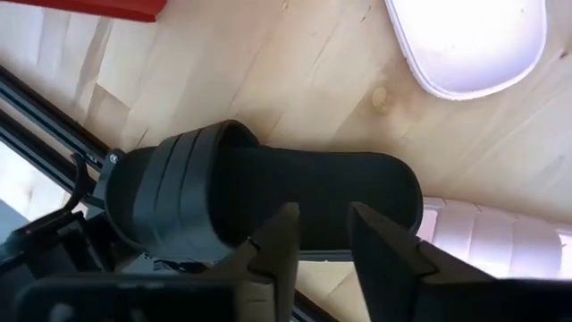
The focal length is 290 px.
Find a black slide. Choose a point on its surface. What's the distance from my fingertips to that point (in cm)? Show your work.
Where the fingertips would meet: pixel (315, 214), depth ≈ 11.0 cm
Black slide: pixel (197, 188), depth ≈ 19.0 cm
Forward = object depth - fingertip depth = 19.0 - 11.0 = 8.0 cm
Right of the fingertips ≈ -7.0 cm
Down from the fingertips ≈ -0.3 cm
Total distance = √(forward² + right² + down²) = √(8.0² + (-7.0)² + (-0.3)²) = 10.6 cm
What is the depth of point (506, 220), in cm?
21.9
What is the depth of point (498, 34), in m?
0.173
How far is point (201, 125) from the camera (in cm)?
28.0
